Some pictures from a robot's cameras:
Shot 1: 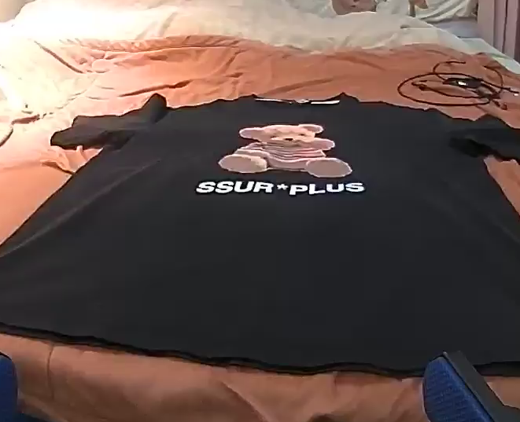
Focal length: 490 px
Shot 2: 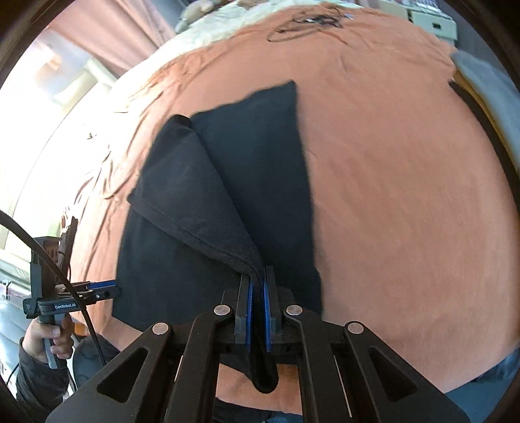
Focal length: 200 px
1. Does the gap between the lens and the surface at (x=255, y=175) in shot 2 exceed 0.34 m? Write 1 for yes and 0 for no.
0
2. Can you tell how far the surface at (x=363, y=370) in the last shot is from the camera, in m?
It's 0.043 m away.
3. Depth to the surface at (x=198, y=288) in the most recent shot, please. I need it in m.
0.177 m or so.
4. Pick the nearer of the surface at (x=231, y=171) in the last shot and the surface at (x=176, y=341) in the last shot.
The surface at (x=176, y=341) in the last shot is nearer.
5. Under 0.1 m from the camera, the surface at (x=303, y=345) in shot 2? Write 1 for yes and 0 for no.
1
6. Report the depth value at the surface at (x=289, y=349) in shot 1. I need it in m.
That's 0.324 m.
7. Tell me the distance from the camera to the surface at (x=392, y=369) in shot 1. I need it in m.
It's about 0.306 m away.
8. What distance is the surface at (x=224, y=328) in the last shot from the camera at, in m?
Somewhere near 0.072 m.
